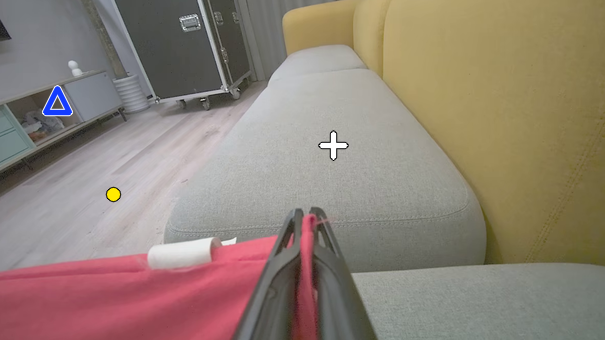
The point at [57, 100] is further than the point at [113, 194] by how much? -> 29.8 in.
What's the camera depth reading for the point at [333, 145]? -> 21.3 in.
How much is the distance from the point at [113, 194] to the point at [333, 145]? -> 50.4 in.
